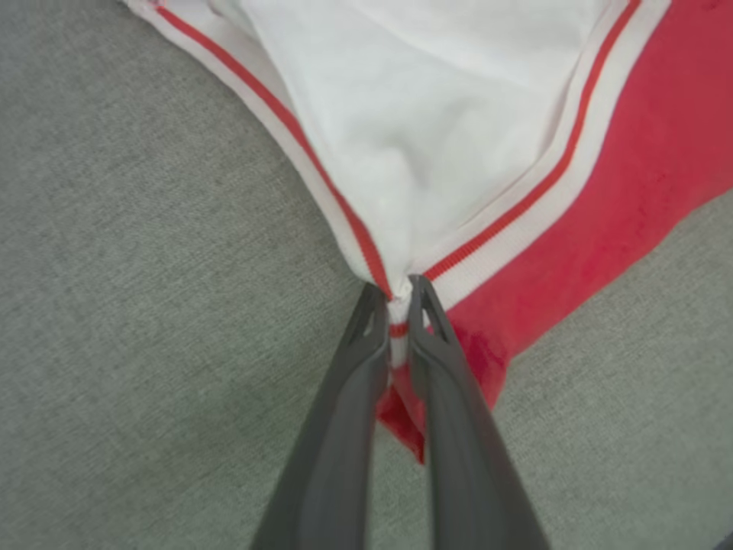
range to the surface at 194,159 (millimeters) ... 118
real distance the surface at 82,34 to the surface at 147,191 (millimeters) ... 55
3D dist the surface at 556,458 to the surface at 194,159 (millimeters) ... 163
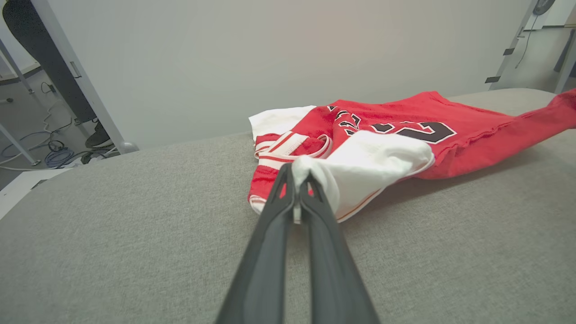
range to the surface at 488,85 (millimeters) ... 737
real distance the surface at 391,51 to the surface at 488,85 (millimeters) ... 450
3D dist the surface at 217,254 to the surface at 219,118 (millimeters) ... 463
